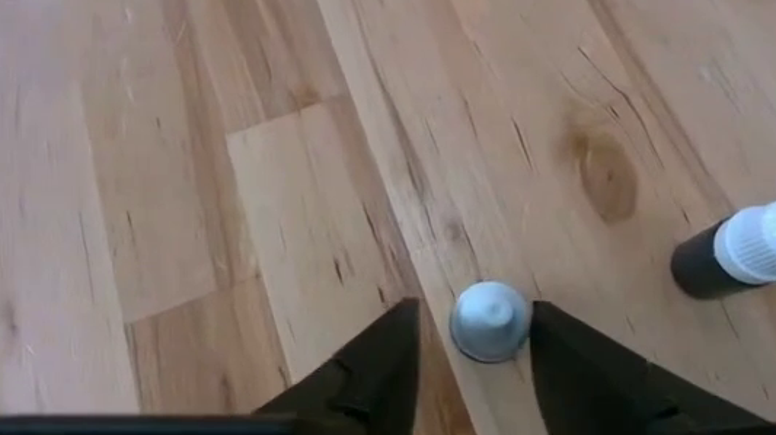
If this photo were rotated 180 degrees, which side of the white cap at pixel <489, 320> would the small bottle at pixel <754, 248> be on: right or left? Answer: Left.
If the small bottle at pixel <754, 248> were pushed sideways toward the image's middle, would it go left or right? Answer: Left.
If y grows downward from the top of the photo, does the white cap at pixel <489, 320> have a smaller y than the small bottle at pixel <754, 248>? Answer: No.
